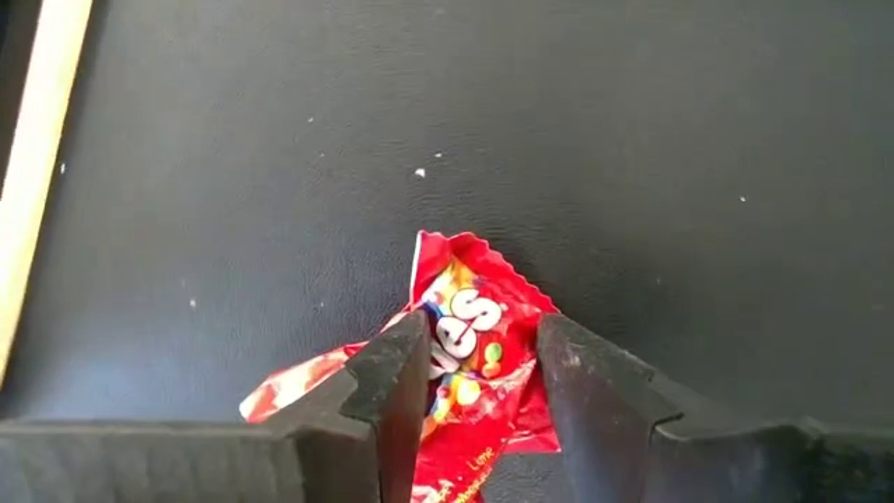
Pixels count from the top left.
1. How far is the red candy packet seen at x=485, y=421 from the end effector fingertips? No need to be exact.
Close to 2 centimeters.
